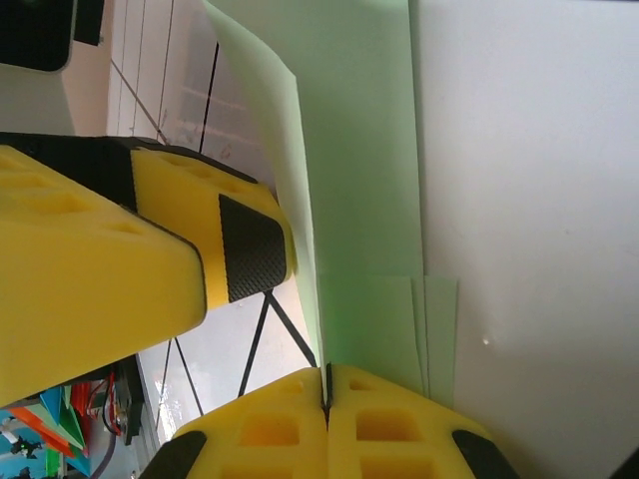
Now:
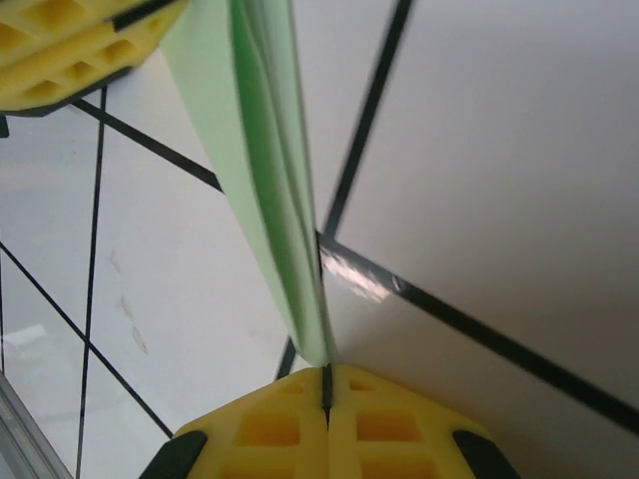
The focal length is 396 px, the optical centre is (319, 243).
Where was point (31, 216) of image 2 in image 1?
[198, 328]
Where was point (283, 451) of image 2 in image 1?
on the gripper
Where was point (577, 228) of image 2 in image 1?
out of view
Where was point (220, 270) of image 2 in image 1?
out of view
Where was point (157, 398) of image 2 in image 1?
out of view
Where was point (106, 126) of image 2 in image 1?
[270, 305]
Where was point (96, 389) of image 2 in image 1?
out of view
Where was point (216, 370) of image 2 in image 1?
out of view
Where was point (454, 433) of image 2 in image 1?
on the gripper
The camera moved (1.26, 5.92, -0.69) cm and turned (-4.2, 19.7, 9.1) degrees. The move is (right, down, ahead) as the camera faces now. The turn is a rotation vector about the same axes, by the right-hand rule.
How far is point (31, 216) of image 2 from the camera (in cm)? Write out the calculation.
In image 1: (198, 328)
Lens distortion: small
With the camera's turn undone = (198, 328) rotated by (4.2, -19.7, -9.1) degrees = (45, 343)
Disparity in y = 343 - 216 = 127 px
Pixels from centre = 343 - 243 = 100 px
Depth = (focal length × move down - pixels from centre × move ahead) / disparity = (396 × 5.92 - 100 × (-0.69)) / 127 = (2344.32 - (-69)) / 127 = 2413.32 / 127 = 19.0 cm
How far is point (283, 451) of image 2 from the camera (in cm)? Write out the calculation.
In image 1: it moves with the camera, so can't triangulate
Depth ≈ 5.9 cm
